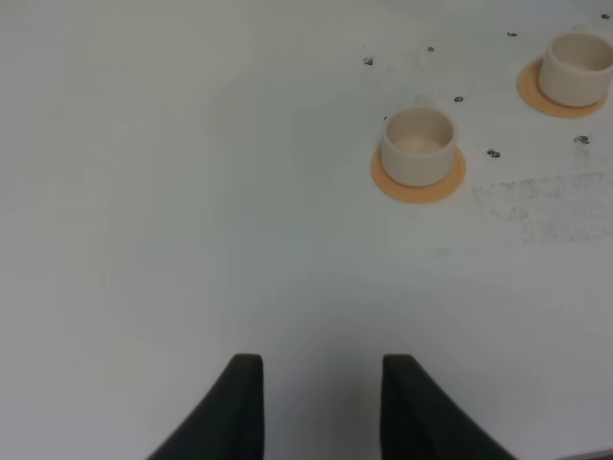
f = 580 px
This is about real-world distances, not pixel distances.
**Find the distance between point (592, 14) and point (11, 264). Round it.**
roughly 55 cm

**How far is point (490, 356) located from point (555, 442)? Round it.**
roughly 6 cm

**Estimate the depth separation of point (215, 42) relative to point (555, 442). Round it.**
roughly 26 cm

